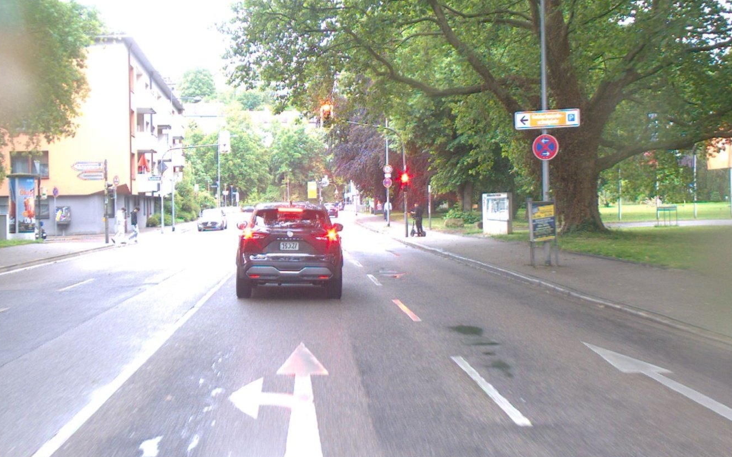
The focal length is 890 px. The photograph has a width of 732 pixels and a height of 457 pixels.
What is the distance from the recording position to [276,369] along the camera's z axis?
28.5 feet

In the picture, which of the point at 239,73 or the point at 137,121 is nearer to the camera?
the point at 239,73

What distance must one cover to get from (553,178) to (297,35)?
10546 millimetres

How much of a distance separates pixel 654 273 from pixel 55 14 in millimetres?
18326

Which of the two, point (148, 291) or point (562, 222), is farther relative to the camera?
point (562, 222)

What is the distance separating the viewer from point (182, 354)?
9423 millimetres

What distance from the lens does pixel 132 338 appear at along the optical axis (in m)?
10.5

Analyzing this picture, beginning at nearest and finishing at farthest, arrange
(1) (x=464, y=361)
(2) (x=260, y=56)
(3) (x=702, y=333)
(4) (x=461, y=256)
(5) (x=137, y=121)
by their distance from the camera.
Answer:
(1) (x=464, y=361)
(3) (x=702, y=333)
(4) (x=461, y=256)
(2) (x=260, y=56)
(5) (x=137, y=121)

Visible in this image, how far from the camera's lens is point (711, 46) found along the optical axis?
31.5 meters

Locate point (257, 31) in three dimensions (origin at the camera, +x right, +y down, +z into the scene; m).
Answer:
(-3.90, -6.76, 31.90)

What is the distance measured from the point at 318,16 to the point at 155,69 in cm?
3552

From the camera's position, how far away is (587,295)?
15752 mm

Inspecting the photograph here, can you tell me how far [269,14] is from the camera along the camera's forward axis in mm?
31639

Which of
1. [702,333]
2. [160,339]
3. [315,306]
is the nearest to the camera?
[160,339]

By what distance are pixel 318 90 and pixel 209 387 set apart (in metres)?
31.4

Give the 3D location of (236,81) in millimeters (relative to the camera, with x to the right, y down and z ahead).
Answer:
(-4683, -5101, 32153)

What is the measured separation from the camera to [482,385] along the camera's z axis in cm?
803

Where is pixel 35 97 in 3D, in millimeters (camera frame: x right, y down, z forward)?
(-11113, -4203, 29521)

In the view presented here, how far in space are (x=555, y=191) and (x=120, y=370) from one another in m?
26.3

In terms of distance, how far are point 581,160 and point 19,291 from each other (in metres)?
21.2

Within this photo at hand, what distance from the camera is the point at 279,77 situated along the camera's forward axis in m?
34.1

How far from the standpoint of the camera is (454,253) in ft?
96.7

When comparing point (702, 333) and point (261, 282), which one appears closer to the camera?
point (702, 333)
